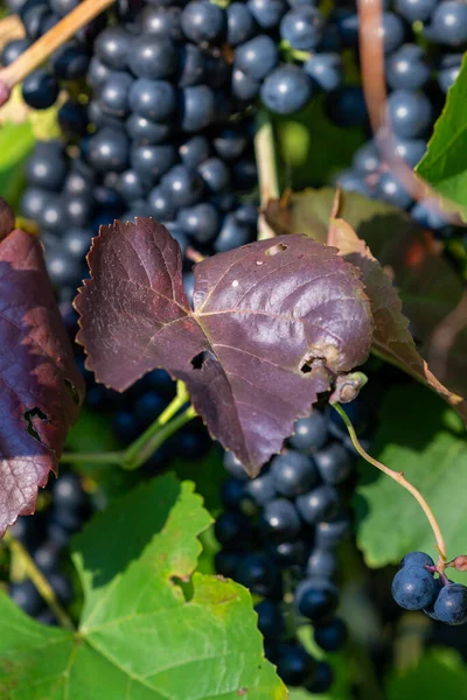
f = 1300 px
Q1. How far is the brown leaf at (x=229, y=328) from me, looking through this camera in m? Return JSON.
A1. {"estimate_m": 0.380}

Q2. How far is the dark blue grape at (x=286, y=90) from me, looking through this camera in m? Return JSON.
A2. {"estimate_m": 0.456}

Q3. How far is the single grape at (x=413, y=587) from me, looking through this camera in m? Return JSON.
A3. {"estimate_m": 0.367}

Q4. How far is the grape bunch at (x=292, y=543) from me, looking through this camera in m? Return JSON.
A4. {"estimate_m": 0.465}

